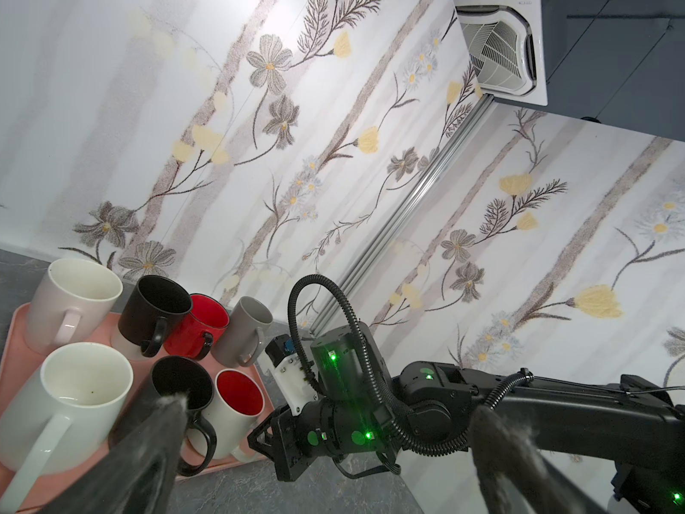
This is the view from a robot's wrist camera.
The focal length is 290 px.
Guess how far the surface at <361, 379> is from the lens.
295 mm

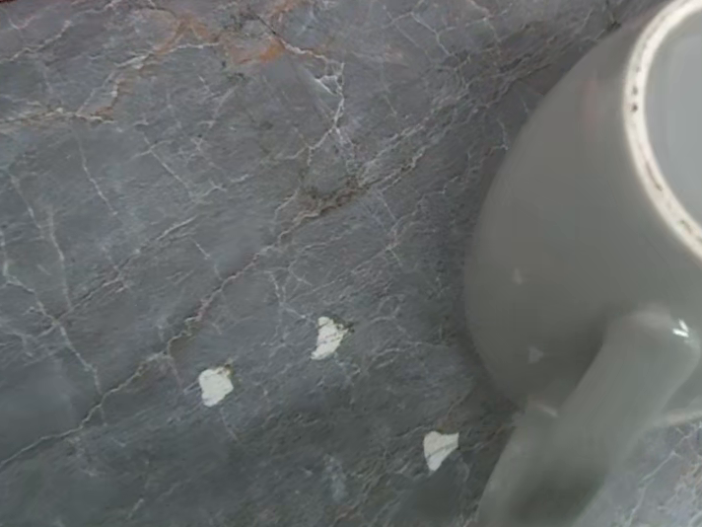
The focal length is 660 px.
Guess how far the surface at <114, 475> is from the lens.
185 mm

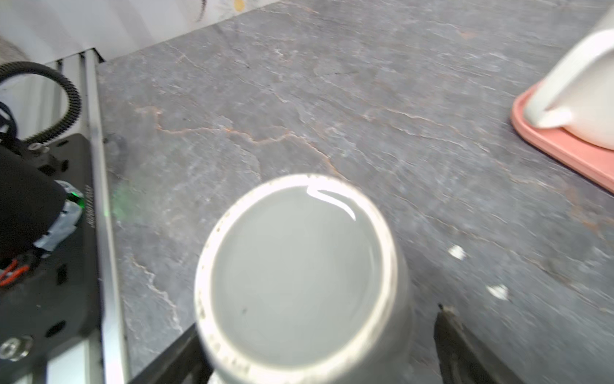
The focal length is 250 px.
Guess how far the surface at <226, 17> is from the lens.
452 mm

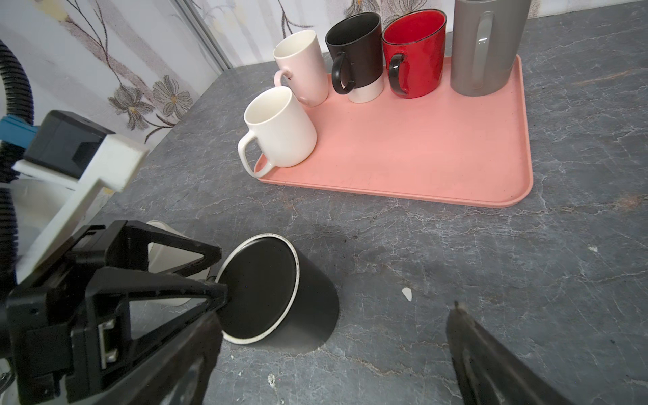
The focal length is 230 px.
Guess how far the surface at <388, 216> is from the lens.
281 mm

